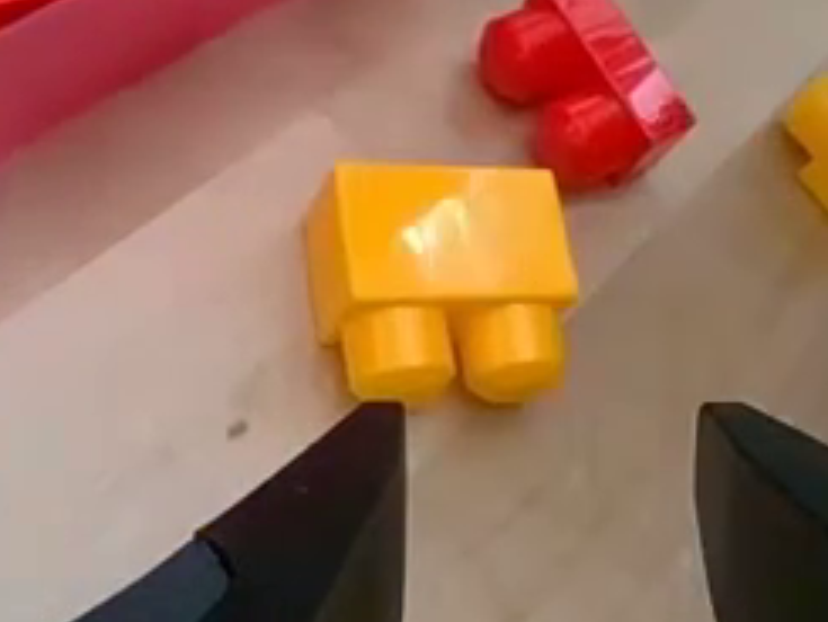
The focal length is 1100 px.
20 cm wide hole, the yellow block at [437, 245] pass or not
yes
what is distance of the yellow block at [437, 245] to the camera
28.3 cm
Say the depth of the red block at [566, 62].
33.3 cm
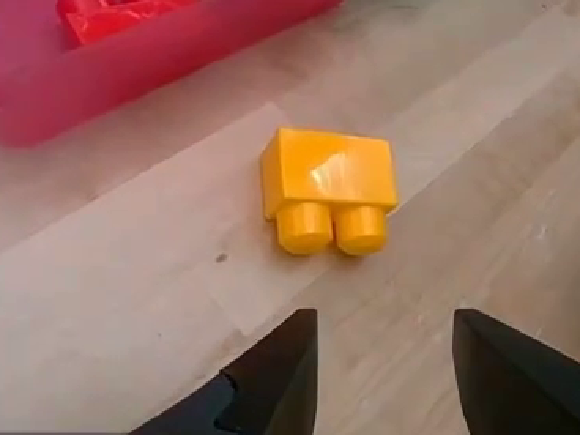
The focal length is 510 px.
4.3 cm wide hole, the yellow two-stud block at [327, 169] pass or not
no
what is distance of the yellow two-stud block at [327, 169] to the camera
26.0 cm
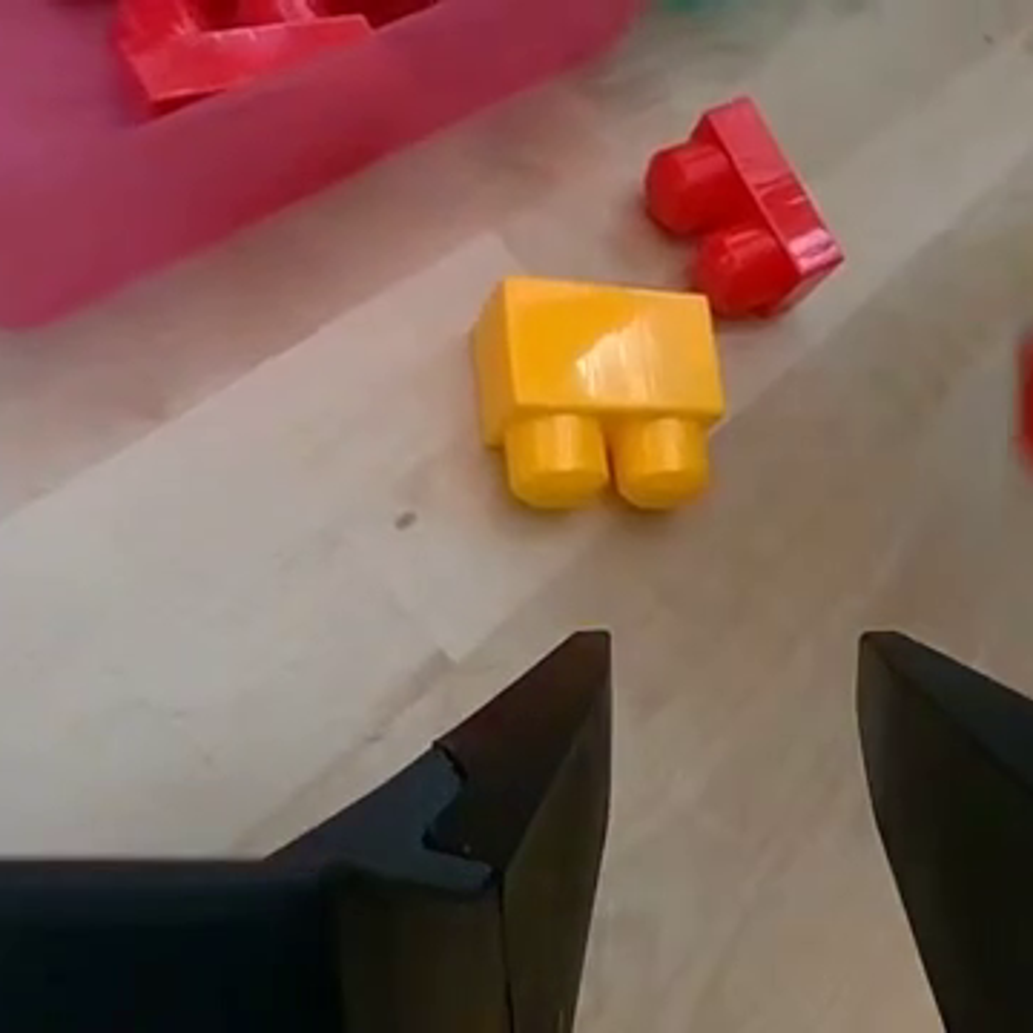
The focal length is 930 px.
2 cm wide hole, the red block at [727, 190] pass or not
no
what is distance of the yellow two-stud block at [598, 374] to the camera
25.6 cm
